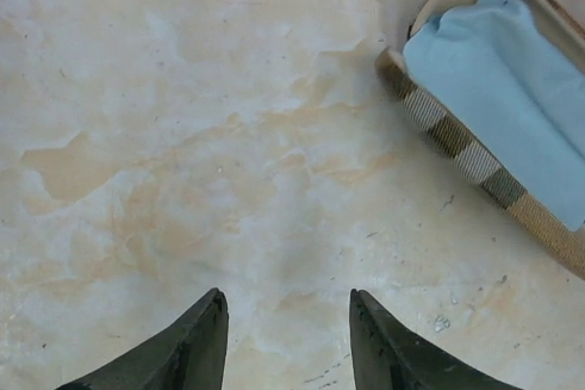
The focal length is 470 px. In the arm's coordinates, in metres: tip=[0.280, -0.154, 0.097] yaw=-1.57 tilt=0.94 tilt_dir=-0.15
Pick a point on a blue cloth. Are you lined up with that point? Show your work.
Blue cloth: at (483, 57)
Spot straight below the gripper: (259, 291)
Error right in the image ~ 0.106 m
Error up in the image ~ 0.113 m
Image right, in the arm's axes = (cos(yaw), sin(yaw)) = (cos(-1.57), sin(-1.57)) = (0.001, -1.000)
Image up, in the arm's axes = (-sin(yaw), cos(yaw)) = (1.000, 0.001)
Move = error right * image right + error up * image up = 0.106 * (0.001, -1.000) + 0.113 * (1.000, 0.001) = (0.113, -0.106) m
Goal = tip + move = (0.280, -0.154) + (0.113, -0.106) = (0.393, -0.260) m
Length of the move = sqrt(0.113**2 + (-0.106)**2) = 0.155 m
Lined up (within 0.02 m)? 0.155 >= 0.02, so no
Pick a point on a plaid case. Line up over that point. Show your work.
Plaid case: at (574, 248)
Spot straight below the gripper: (259, 291)
Error right in the image ~ 0.138 m
Error up in the image ~ 0.019 m
Image right, in the arm's axes = (cos(yaw), sin(yaw)) = (cos(-1.57), sin(-1.57)) = (0.001, -1.000)
Image up, in the arm's axes = (-sin(yaw), cos(yaw)) = (1.000, 0.001)
Move = error right * image right + error up * image up = 0.138 * (0.001, -1.000) + 0.019 * (1.000, 0.001) = (0.019, -0.138) m
Goal = tip + move = (0.280, -0.154) + (0.019, -0.138) = (0.299, -0.292) m
Length of the move = sqrt(0.019**2 + (-0.138)**2) = 0.139 m
Lined up to begin with (within 0.02 m)? 0.139 >= 0.02, so no
